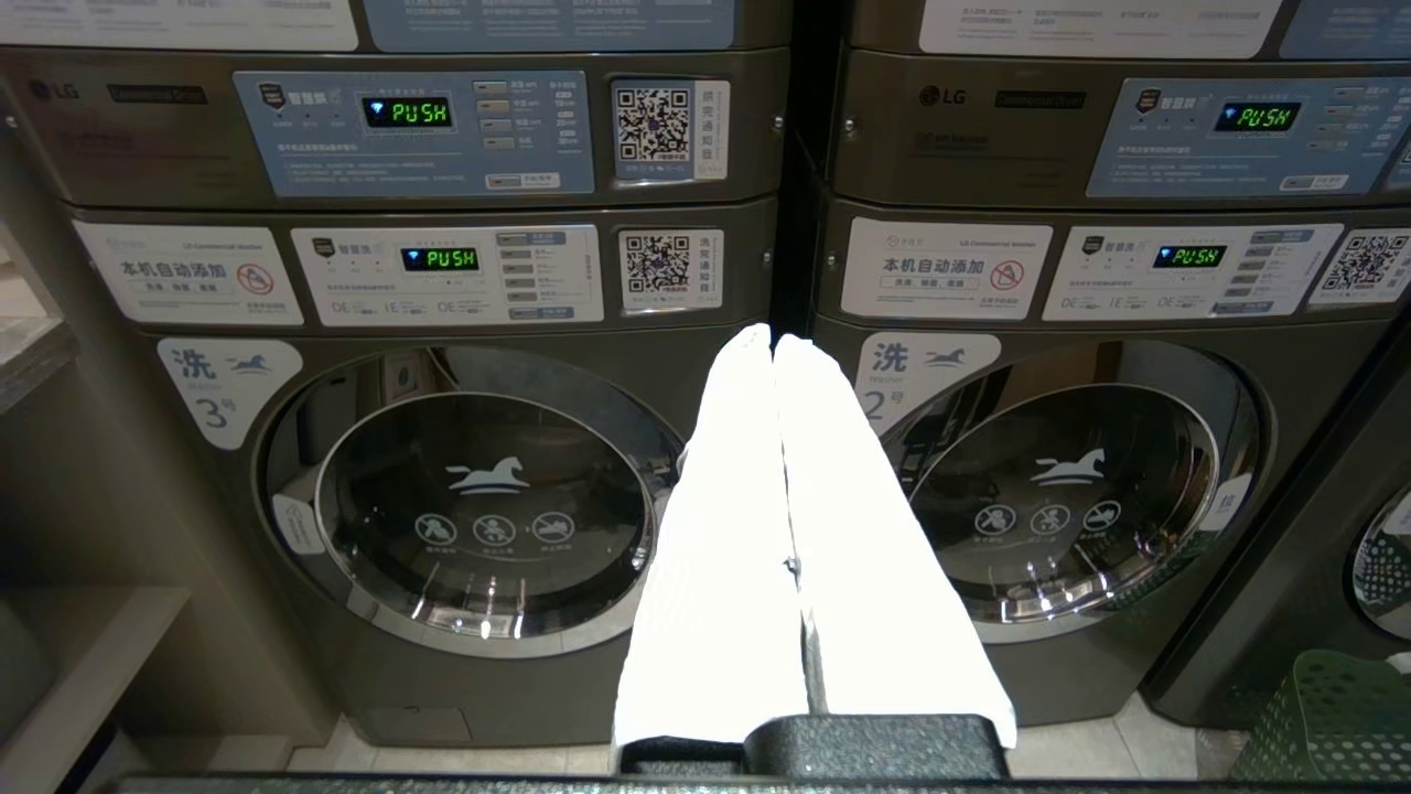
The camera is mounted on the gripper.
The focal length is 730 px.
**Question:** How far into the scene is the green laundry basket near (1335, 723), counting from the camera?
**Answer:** 1034 millimeters

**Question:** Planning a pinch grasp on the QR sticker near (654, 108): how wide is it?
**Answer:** 62 millimeters

